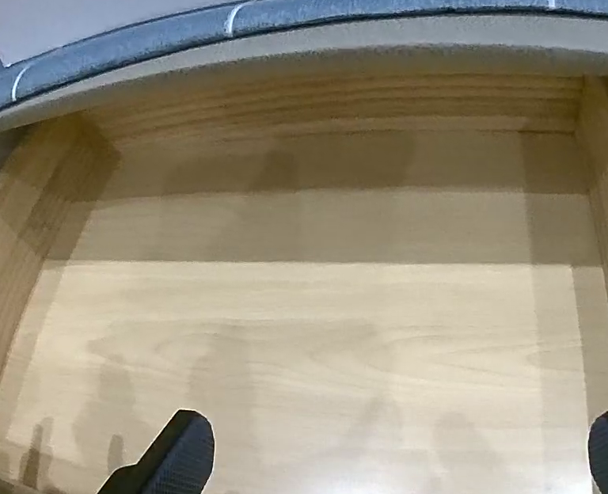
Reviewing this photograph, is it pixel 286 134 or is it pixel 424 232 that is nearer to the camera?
pixel 424 232

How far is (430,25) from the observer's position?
0.530 ft

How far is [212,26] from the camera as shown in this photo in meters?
0.187

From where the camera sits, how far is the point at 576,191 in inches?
10.47

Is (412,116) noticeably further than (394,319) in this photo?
Yes

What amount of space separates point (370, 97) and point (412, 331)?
16.0 cm

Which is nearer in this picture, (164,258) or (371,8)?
(371,8)

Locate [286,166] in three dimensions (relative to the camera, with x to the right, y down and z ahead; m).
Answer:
(-0.012, -0.054, 0.331)

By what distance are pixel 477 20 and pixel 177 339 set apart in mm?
223

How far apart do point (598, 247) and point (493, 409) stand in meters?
0.115

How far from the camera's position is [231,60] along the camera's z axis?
17.9 centimetres

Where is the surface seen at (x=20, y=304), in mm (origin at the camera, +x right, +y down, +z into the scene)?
(-212, 37, 314)

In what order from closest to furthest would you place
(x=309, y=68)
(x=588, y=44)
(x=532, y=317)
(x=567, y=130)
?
(x=588, y=44), (x=309, y=68), (x=532, y=317), (x=567, y=130)

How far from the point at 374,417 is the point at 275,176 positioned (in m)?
0.175

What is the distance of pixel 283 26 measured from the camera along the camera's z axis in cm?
17.8

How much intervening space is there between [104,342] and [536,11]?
289 mm

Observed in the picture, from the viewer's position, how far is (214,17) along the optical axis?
190 millimetres

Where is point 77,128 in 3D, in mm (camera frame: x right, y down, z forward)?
(-192, -99, 370)

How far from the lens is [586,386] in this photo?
20.0cm

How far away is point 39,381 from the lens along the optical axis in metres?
0.280

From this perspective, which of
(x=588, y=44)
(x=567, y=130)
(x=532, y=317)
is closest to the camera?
(x=588, y=44)

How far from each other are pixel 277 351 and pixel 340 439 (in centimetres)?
5.9

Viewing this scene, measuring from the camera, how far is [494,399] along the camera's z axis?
210 millimetres
